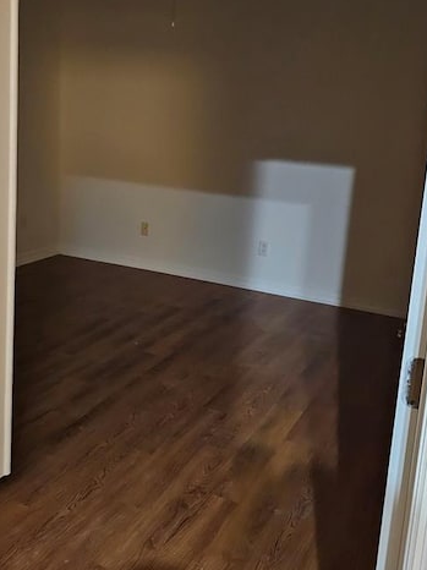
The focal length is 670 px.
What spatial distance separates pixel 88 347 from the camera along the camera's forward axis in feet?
13.0

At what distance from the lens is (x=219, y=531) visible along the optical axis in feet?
8.03

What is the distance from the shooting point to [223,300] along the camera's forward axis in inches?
203

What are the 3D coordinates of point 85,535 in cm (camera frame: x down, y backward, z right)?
(86, -234, -45)

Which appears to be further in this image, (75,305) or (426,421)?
(75,305)

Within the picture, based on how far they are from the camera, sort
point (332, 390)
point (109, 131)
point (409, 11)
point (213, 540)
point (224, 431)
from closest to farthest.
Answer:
1. point (213, 540)
2. point (224, 431)
3. point (332, 390)
4. point (409, 11)
5. point (109, 131)

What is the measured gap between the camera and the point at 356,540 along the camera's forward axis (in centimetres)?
248

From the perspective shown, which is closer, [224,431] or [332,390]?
[224,431]

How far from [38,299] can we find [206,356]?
1471mm

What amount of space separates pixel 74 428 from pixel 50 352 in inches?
35.2

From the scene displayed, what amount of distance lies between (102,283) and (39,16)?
2.27 metres

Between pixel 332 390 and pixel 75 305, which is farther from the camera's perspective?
pixel 75 305

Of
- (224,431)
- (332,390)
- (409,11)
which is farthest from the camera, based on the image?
(409,11)

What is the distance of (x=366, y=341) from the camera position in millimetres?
4538

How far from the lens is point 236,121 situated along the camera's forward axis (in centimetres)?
525

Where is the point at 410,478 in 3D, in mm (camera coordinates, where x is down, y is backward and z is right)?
(328, -1189, 333)

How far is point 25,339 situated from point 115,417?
109 cm

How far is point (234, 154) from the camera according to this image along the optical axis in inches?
209

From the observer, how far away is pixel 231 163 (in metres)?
5.32

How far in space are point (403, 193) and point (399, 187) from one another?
0.17 feet

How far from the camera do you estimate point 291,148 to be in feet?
16.8

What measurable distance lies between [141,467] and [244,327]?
193cm

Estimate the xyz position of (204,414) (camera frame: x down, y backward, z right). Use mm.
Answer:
(626, -3310, -47)
